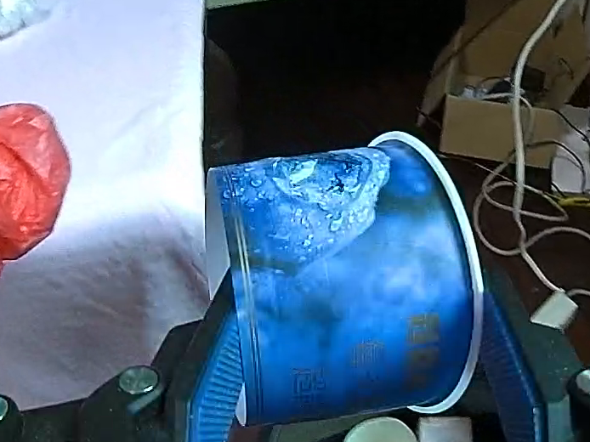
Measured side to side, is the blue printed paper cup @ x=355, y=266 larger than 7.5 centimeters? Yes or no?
no
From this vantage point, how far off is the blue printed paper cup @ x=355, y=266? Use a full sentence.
The range from the camera to the blue printed paper cup @ x=355, y=266 is 10.5 centimeters.
